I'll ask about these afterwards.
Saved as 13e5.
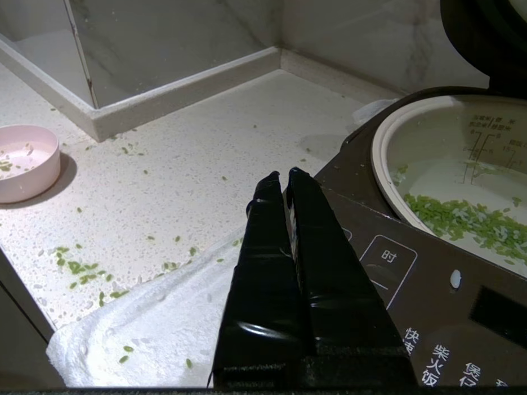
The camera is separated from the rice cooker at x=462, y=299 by 5.7 in.
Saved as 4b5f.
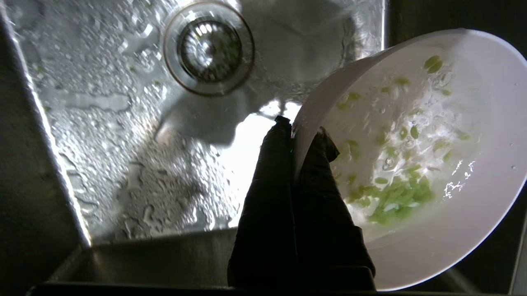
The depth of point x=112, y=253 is 17.1 in.
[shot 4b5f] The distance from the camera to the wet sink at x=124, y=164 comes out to 15.8 in.
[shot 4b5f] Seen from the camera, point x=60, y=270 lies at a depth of 15.5 in.
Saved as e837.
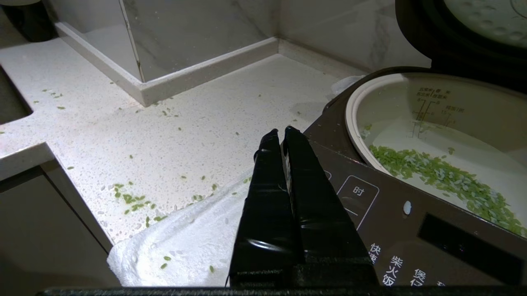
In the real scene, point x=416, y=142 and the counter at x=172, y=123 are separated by 16.6 in, point to point.
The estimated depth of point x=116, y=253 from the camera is 12.7 in.
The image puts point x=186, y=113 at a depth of 21.5 in.
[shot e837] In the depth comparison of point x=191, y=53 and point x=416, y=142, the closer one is point x=416, y=142.
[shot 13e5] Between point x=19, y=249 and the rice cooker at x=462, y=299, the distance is 17.0 in.
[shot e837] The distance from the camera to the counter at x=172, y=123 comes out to 20.5 in.
